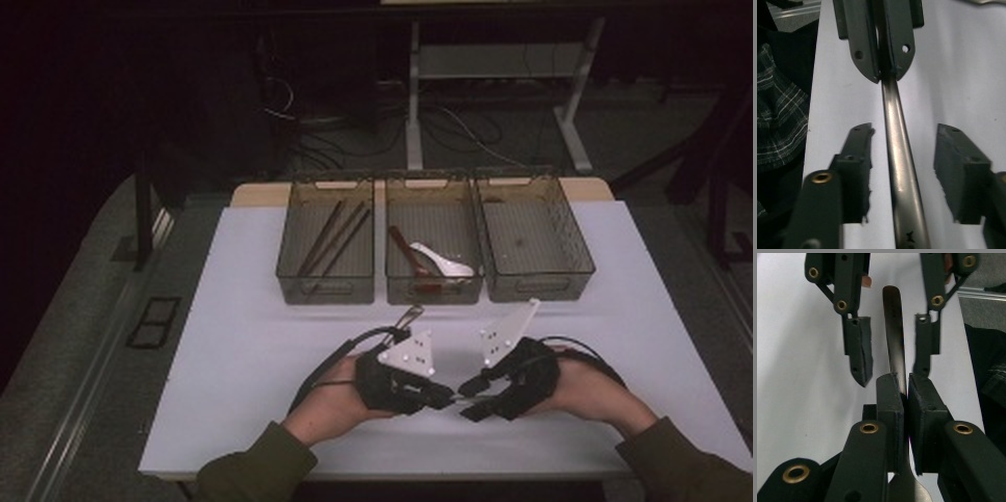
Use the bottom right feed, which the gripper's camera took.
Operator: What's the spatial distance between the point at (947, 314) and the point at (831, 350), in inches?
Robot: It comes to 4.8in.
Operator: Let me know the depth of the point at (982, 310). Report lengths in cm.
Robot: The point at (982, 310) sits about 113.4cm away.
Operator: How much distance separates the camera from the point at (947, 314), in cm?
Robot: The camera is 22.9cm from the point at (947, 314).
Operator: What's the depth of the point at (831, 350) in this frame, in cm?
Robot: I'd say 20.2cm.
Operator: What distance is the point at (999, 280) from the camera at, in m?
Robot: 1.263m.
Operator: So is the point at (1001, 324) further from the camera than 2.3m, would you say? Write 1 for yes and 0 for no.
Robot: 0
